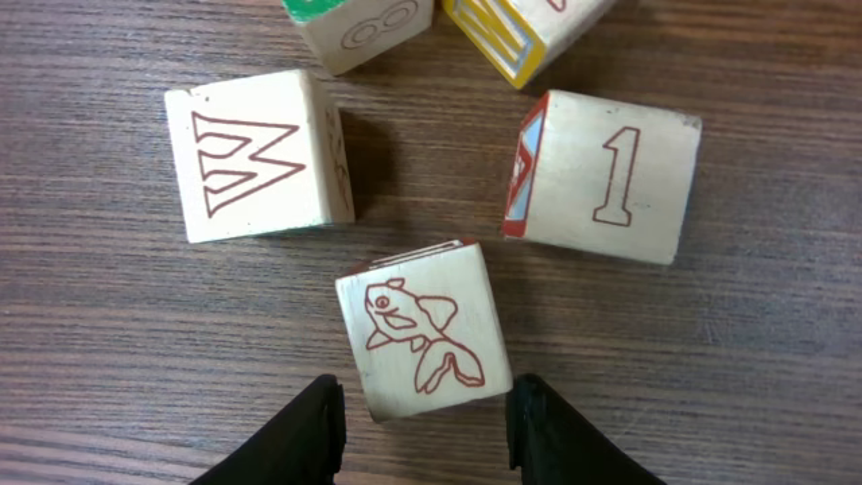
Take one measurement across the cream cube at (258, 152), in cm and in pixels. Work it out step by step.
Physical span ≈ 2.9 cm
Opposite edges: (247, 79), (271, 232)
Apparent span = sqrt((271 - 247)^2 + (232 - 79)^2) = 155 px
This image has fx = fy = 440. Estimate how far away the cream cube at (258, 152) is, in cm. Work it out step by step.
Distance from the camera = focal length * physical span / apparent span = 440 * 2.9 / 155 = 8.2 cm
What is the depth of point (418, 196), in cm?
11.5
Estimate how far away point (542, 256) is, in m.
0.116
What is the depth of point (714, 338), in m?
0.116
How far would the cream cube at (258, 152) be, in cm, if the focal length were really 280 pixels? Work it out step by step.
Distance from the camera = focal length * physical span / apparent span = 280 * 2.9 / 155 = 5.2 cm
